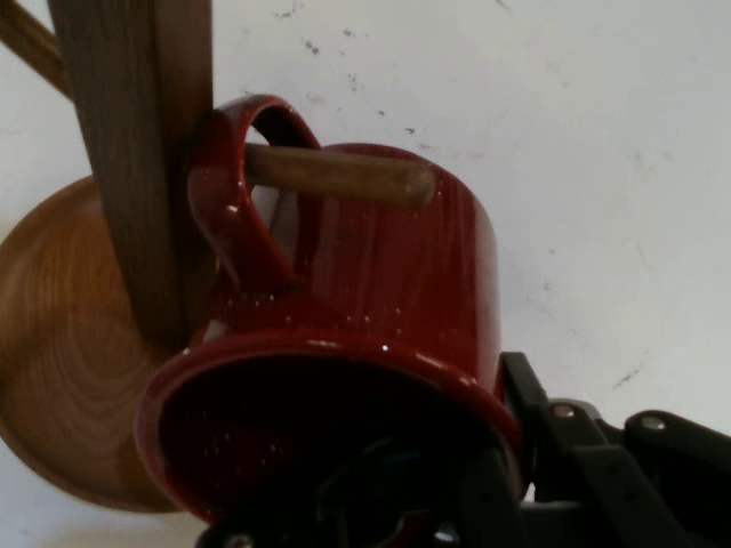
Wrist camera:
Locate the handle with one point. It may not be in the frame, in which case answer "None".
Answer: [234, 194]
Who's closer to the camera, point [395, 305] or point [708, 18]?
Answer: Point [395, 305].
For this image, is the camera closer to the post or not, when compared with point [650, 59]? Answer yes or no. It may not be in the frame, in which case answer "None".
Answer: Yes.
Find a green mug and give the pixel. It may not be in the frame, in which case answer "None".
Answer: None
